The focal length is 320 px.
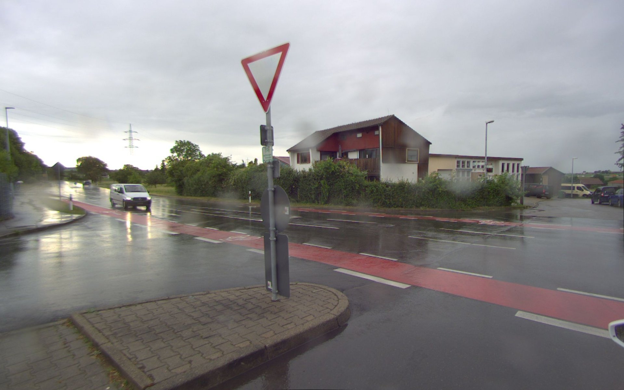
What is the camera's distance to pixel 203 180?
39.3 metres

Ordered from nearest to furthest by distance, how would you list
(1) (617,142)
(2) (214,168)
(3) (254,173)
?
1. (3) (254,173)
2. (2) (214,168)
3. (1) (617,142)

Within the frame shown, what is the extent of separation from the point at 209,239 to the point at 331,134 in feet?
101

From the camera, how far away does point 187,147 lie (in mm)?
75918

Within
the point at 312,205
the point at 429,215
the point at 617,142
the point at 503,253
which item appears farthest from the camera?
the point at 617,142

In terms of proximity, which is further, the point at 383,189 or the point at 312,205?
the point at 312,205

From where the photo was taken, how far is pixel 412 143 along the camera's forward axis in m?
34.7

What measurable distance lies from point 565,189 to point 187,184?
2453 inches

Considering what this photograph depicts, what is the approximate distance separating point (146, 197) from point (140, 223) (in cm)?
1320

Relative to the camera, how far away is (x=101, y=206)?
2369 centimetres

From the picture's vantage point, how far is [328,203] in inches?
969

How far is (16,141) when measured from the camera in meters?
79.5

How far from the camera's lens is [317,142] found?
3730 cm

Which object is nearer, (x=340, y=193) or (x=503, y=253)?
(x=503, y=253)

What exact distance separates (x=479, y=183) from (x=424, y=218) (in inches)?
195

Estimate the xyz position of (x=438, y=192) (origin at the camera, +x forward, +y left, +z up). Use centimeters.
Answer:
(2267, -883, 36)

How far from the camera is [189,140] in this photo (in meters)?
77.8

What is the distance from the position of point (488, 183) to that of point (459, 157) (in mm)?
17643

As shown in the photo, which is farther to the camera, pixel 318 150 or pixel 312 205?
pixel 318 150

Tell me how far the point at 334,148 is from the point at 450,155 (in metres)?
14.1

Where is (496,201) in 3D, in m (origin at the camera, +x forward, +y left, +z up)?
(24.00, -13.63, -0.34)

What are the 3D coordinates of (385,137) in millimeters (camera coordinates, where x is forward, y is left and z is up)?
(32398, -7252, 5826)

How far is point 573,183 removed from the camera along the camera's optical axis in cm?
5531
